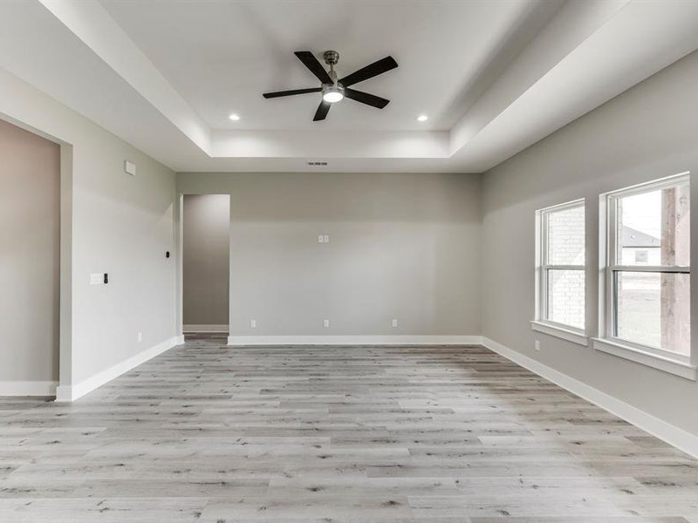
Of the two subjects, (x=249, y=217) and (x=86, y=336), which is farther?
(x=249, y=217)

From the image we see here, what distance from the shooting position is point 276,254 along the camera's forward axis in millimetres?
5448

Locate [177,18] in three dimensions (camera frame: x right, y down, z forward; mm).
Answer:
(-1248, -1763, 2361)

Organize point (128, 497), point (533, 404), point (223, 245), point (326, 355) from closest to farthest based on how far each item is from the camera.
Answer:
point (128, 497), point (533, 404), point (326, 355), point (223, 245)

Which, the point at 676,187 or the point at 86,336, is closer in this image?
the point at 676,187

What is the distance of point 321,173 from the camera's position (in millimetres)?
5471

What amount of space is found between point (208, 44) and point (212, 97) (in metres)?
0.95

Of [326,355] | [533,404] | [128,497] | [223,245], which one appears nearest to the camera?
[128,497]

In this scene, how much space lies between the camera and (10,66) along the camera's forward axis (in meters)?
2.30

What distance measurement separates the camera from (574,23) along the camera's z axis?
2.27 m

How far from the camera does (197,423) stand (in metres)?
2.71

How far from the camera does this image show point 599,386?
3.21 meters

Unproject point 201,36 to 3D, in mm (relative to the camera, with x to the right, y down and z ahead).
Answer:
(-1170, -1776, 2572)

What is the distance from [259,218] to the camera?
5.42 meters

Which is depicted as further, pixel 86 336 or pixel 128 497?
pixel 86 336

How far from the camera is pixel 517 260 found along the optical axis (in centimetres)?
463

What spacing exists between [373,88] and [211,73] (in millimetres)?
1599

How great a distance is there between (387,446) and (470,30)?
319 centimetres

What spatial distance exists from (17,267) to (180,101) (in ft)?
7.65

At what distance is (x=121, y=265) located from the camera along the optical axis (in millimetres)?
3866

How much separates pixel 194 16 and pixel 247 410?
3168 mm

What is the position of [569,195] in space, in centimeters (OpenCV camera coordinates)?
(231, -70, 365)

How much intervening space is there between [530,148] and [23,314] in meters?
5.91
